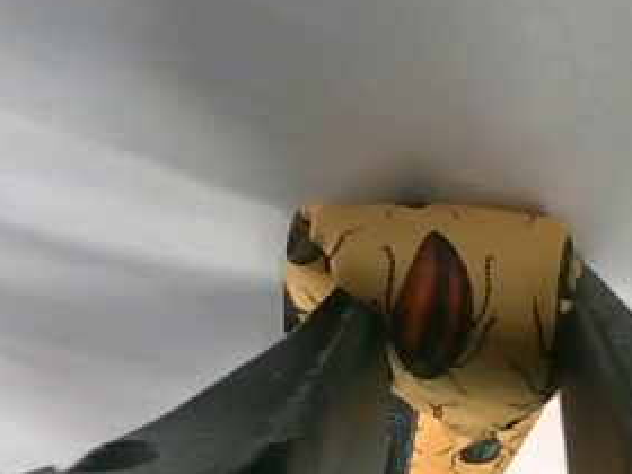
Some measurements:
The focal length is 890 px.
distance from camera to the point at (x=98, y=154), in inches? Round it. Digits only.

6

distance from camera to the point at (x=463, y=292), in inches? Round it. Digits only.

5

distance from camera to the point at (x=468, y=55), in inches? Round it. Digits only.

5

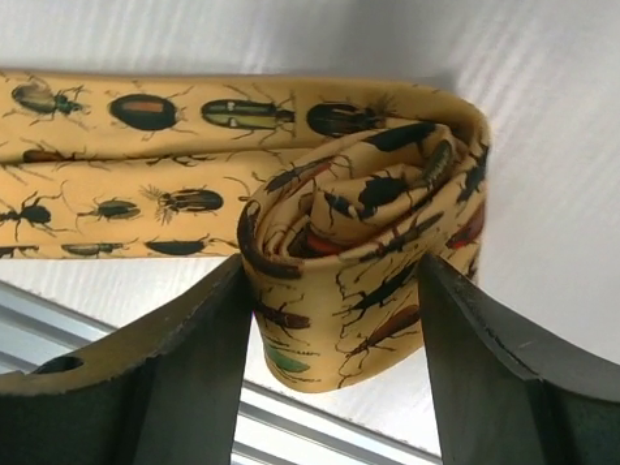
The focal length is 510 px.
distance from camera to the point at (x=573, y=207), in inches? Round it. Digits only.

7

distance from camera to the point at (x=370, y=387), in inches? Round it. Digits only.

9

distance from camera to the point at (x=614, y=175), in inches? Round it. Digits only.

7

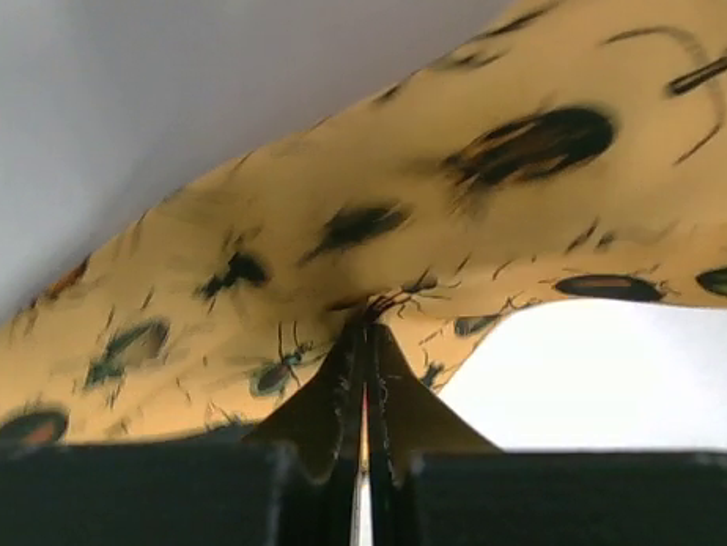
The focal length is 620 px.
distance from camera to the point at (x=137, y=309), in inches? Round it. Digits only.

6

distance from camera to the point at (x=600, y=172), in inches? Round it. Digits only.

5

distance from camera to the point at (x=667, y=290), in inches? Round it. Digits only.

6

